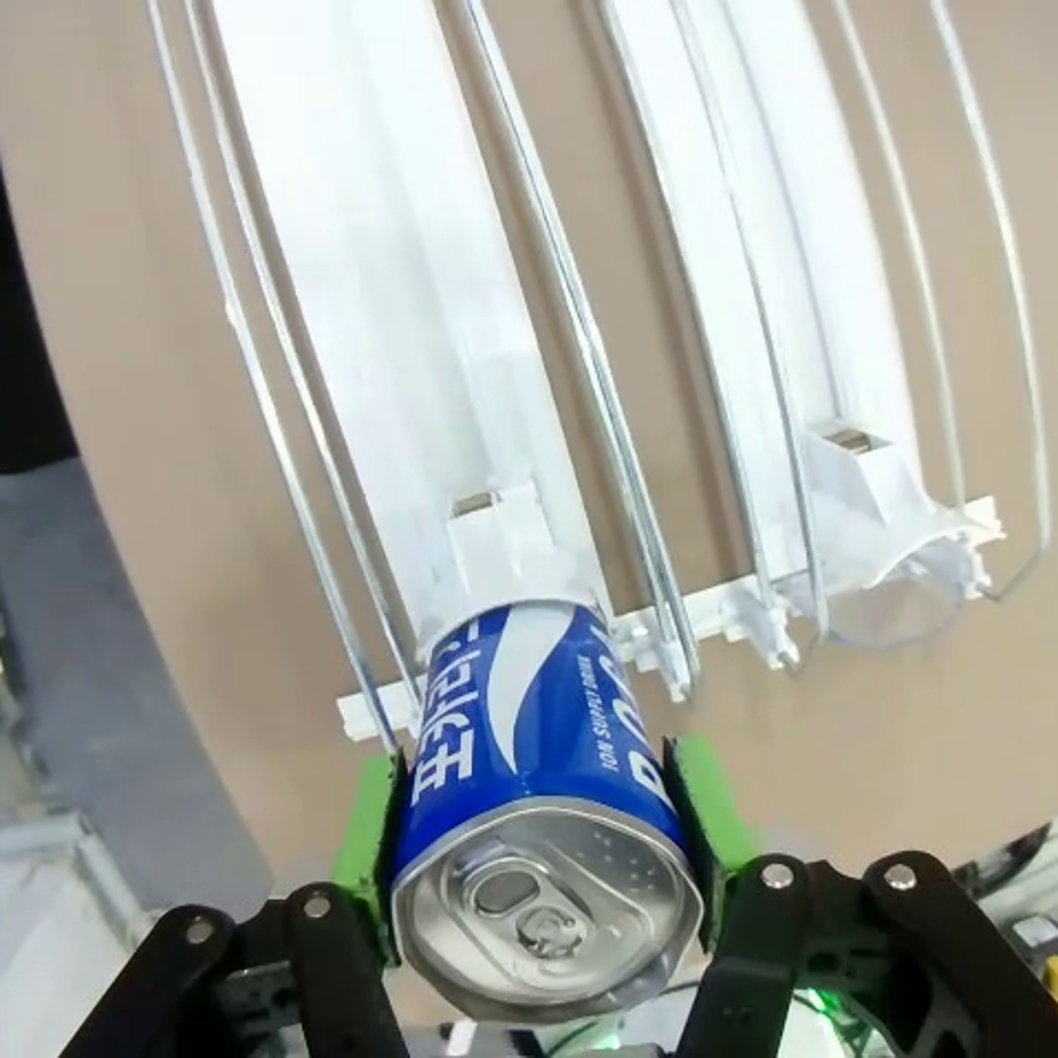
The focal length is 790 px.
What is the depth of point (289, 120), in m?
0.207
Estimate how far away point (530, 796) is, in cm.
11.3
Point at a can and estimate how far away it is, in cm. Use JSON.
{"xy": [543, 893], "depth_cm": 11.6}
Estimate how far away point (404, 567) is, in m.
0.251
